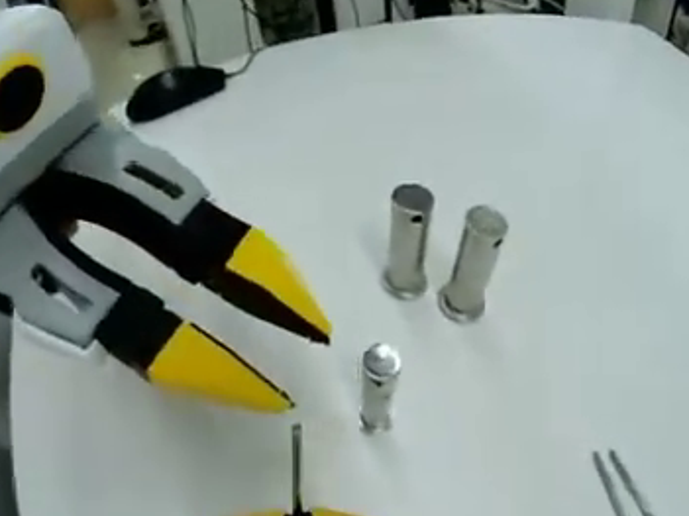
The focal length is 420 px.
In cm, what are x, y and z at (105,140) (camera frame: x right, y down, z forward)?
(-9.0, -5.0, 13.9)

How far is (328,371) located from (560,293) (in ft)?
0.468

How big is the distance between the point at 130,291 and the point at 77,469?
4.99 inches

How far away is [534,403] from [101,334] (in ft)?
0.626

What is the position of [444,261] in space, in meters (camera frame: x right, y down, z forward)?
(0.059, 0.001, 0.239)

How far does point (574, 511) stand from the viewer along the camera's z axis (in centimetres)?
14.5

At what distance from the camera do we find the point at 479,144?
0.314 metres

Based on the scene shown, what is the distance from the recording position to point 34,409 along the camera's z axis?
185mm

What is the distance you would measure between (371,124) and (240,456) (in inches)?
10.63

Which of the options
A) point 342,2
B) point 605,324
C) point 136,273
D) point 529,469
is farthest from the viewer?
point 342,2

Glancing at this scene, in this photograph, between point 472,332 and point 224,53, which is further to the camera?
point 224,53

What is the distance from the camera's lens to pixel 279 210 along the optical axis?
0.273 meters

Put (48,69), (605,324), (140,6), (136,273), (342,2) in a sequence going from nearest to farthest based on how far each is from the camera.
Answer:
1. (48,69)
2. (605,324)
3. (136,273)
4. (342,2)
5. (140,6)

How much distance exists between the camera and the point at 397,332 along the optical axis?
210 mm

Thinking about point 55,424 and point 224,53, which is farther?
point 224,53

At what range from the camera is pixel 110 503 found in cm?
15.2

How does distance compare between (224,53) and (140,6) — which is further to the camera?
(140,6)

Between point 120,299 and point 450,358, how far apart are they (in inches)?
6.05

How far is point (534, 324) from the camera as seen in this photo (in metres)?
0.210

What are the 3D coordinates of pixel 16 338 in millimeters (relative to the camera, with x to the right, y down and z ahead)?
(-224, 47, 218)

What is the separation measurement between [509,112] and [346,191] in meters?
0.189

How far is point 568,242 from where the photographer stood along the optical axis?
247mm

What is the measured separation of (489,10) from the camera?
1944 millimetres
